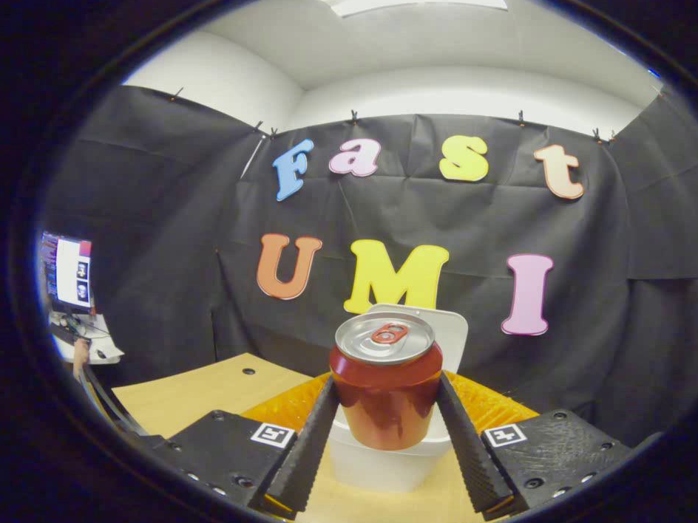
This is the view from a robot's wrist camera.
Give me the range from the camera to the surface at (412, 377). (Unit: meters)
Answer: Roughly 0.094 meters.
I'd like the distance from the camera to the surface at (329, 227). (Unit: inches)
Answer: Roughly 37.3 inches.
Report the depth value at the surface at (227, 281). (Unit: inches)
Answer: Roughly 41.9 inches.
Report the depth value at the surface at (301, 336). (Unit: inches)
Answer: Roughly 35.0 inches.
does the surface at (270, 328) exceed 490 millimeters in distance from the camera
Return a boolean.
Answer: True
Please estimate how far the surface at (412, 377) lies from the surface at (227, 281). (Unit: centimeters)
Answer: Roughly 116.3 centimeters.
